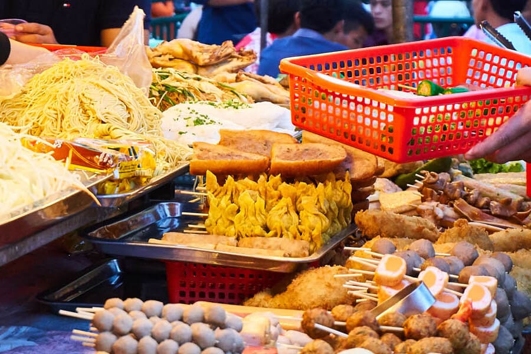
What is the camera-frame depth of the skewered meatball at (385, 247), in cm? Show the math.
Edge pixels: (371, 248), (396, 248)
Physical size across the view ≈ 3.3 cm
Apparent size = 396 - 371 = 25 px
Focal length ≈ 1660 px
Depth = focal length · physical size / apparent size = 1660 · 3.3 / 25 = 219.1 cm
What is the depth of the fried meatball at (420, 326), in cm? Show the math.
Edge pixels: (403, 326), (437, 326)
Physical size across the view ≈ 4.1 cm
Apparent size = 437 - 403 = 34 px
Depth = focal length · physical size / apparent size = 1660 · 4.1 / 34 = 200.2 cm
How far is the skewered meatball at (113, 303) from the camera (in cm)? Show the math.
Edge pixels: (104, 304), (123, 303)
Physical size across the view ≈ 2.3 cm
Apparent size = √((123 - 104)² + (304 - 303)²) = 19 px
Depth = focal length · physical size / apparent size = 1660 · 2.3 / 19 = 200.9 cm
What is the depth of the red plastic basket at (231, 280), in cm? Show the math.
Edge pixels: (165, 270), (282, 278)
Physical size across the view ≈ 15.7 cm
Apparent size = √((282 - 165)² + (278 - 270)²) = 117 px
Depth = focal length · physical size / apparent size = 1660 · 15.7 / 117 = 222.8 cm
